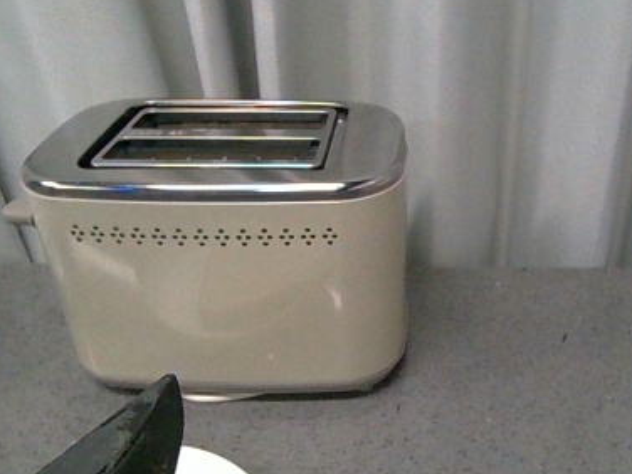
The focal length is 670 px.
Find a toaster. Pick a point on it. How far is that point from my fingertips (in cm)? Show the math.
Where the fingertips would meet: pixel (441, 394), depth: about 10.0 cm
Toaster: pixel (226, 236), depth: about 41.7 cm
Forward = object depth - fingertip depth = 41.7 - 10.0 = 31.7 cm
Right of the fingertips: about -10.9 cm
Down from the fingertips: about -2.7 cm
Straight-line distance = sqrt(forward^2 + right^2 + down^2) = sqrt(31.7^2 + (-10.9)^2 + (-2.7)^2) = 33.6 cm
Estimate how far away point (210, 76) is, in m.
0.574
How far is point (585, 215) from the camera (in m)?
0.630
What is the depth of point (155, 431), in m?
0.088
